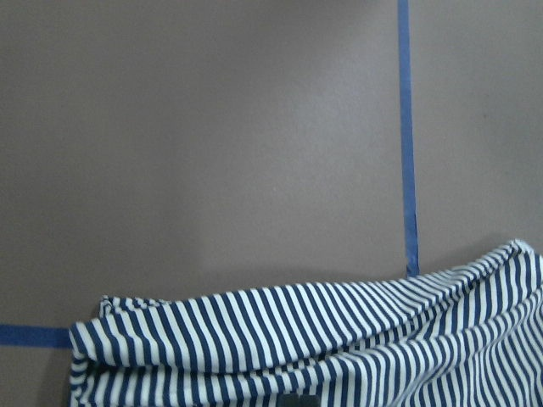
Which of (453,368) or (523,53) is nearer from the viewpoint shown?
(453,368)

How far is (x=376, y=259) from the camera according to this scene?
254 millimetres

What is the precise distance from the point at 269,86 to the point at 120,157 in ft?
0.354

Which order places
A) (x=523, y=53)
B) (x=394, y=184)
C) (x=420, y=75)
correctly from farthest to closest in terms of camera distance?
1. (x=523, y=53)
2. (x=420, y=75)
3. (x=394, y=184)

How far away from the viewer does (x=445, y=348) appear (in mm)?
235

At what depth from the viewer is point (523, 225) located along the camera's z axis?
0.968 feet

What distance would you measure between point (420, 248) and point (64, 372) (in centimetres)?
22.1

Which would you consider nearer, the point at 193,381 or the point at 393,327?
the point at 193,381

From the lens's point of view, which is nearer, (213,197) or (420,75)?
(213,197)

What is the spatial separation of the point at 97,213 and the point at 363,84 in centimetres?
20.0

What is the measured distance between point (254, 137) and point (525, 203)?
21.5 centimetres

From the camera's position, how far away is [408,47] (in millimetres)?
311

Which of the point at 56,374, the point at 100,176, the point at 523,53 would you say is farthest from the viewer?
the point at 523,53

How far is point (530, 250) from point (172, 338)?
24.8 centimetres

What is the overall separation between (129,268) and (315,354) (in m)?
0.112

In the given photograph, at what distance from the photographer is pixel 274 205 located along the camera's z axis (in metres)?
0.246

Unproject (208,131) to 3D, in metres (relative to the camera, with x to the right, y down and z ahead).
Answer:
(-0.040, -0.047, 0.248)

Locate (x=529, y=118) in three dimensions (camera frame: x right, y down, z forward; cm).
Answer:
(21.5, -7.3, 32.9)

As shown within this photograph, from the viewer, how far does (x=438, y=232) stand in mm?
270

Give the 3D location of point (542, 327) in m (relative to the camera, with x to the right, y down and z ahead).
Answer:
(0.186, 0.084, 0.269)

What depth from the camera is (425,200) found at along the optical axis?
0.274m

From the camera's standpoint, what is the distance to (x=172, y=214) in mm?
230

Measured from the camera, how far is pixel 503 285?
0.259 m
